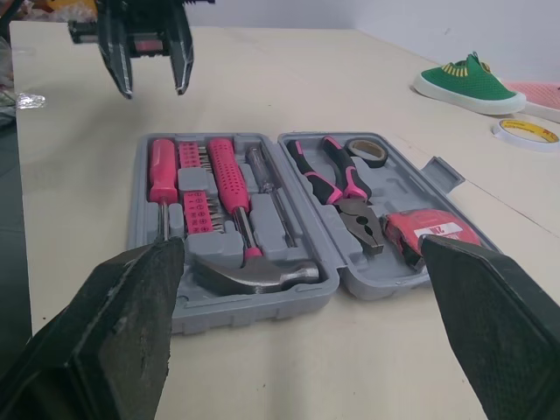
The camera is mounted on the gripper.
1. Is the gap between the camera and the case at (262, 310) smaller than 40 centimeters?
Yes.
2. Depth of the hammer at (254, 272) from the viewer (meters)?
0.193
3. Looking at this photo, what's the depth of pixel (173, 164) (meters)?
0.272
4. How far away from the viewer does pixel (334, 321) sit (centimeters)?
18.9
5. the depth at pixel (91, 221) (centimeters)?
22.9
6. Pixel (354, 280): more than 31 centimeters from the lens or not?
No.
